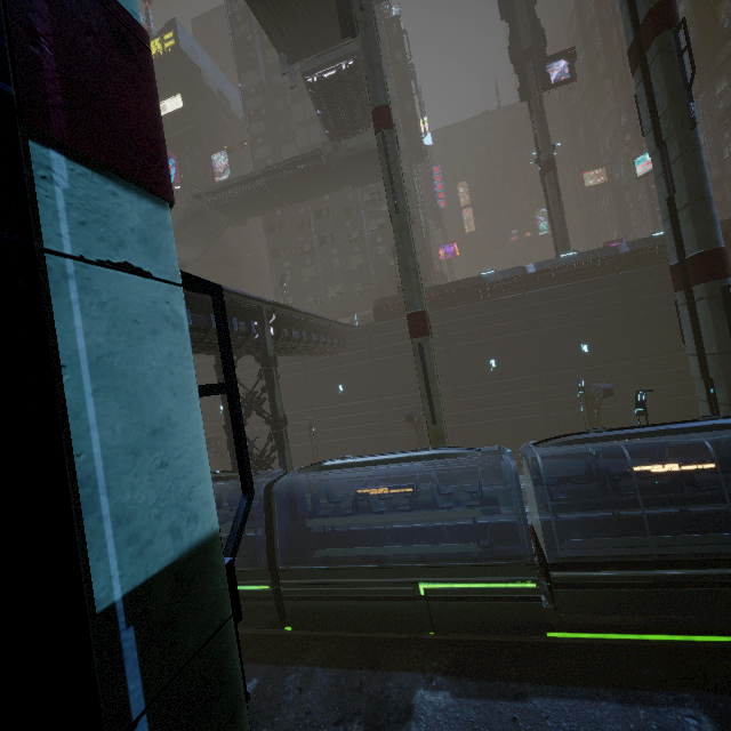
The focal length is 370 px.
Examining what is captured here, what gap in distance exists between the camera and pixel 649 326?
24.5 metres

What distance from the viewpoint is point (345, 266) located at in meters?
41.3

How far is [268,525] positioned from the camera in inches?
498

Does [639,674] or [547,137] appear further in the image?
[547,137]

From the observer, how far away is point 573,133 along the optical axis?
2864 inches

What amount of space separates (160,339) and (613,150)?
7734cm

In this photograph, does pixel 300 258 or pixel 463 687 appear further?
pixel 300 258

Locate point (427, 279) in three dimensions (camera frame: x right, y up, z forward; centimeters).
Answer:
(664, 919, 3897)

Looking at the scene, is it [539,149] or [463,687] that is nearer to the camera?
[463,687]

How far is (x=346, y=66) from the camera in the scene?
24516 millimetres

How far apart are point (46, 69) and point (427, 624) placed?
1356cm

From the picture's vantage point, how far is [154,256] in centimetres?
208

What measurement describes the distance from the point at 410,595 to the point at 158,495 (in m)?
11.3

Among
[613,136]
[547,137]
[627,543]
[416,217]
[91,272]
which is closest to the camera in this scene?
[91,272]

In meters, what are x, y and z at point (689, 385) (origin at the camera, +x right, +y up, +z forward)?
(21.08, -1.30, 23.80)

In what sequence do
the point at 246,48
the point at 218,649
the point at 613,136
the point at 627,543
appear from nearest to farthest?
the point at 218,649 → the point at 627,543 → the point at 246,48 → the point at 613,136

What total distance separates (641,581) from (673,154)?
14.5 meters

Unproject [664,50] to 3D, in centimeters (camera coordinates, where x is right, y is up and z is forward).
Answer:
(1063, 1120, 1301)

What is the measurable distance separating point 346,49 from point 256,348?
21632mm

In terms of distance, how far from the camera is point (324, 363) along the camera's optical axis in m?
30.5

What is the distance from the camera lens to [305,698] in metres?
10.7

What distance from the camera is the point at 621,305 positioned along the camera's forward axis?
24750 mm

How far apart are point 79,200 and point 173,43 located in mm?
64949
